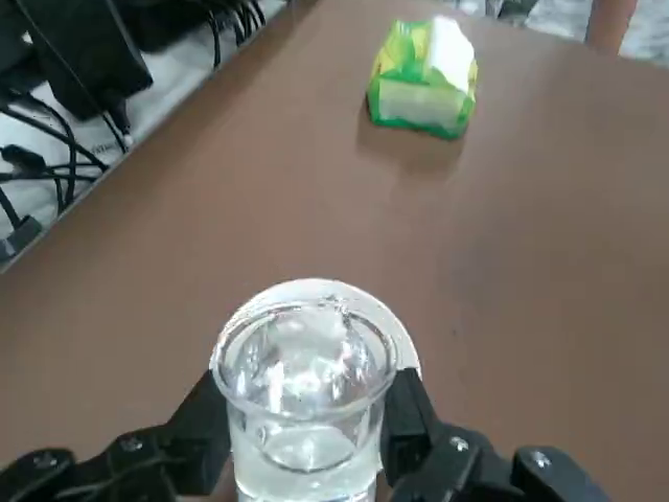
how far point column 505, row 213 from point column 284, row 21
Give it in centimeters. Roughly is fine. 39 cm
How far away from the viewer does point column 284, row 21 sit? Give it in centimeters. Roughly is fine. 54 cm
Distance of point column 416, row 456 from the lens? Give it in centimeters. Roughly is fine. 11 cm
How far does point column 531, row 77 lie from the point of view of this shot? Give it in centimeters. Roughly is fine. 53 cm
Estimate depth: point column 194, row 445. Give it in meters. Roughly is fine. 0.10 m
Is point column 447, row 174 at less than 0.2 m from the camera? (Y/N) N
